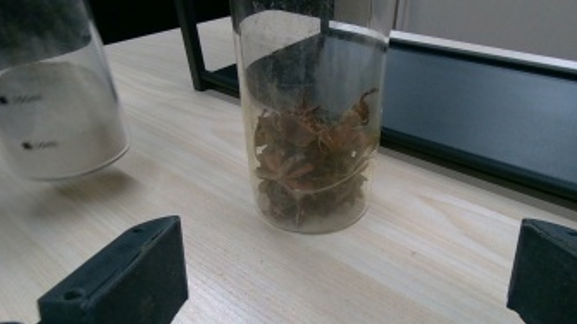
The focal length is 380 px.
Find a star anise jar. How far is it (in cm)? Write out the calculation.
Location: (312, 130)
Opposite edges: (243, 117), (381, 117)
Apparent size = 381 - 243 = 138 px
Actual size ≈ 6.3 cm
Distance from the camera = focal length * actual size / apparent size = 380 * 6.3 / 138 = 17.3 cm
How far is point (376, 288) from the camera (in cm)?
16.1
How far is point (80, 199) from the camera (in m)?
0.213
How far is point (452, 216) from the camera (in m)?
0.198
